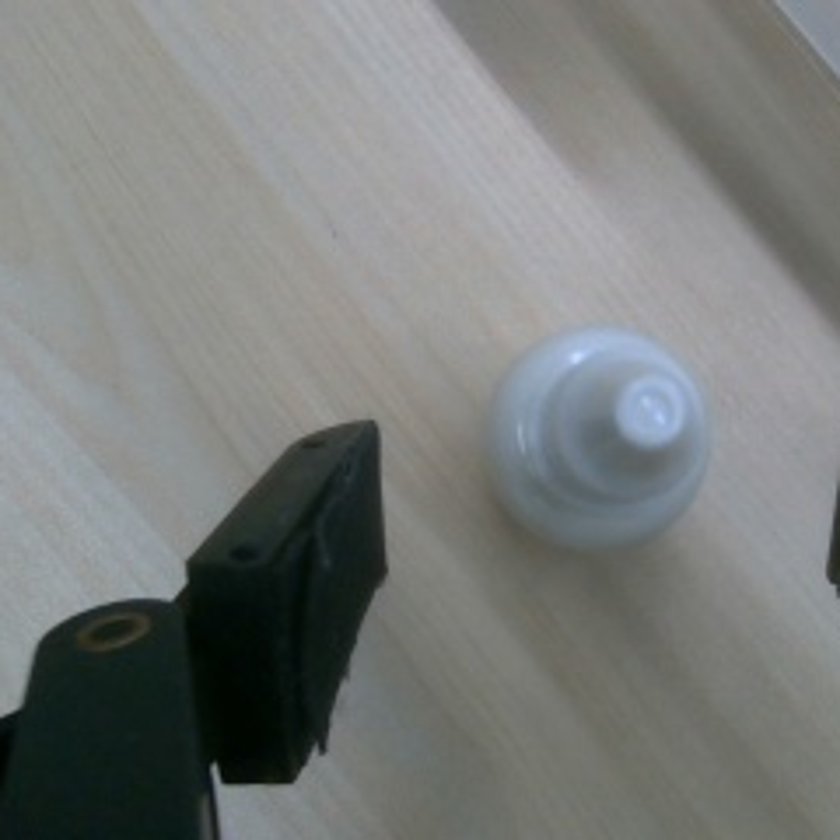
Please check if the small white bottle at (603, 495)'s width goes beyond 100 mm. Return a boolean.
false
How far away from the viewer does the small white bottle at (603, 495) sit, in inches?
5.8 in
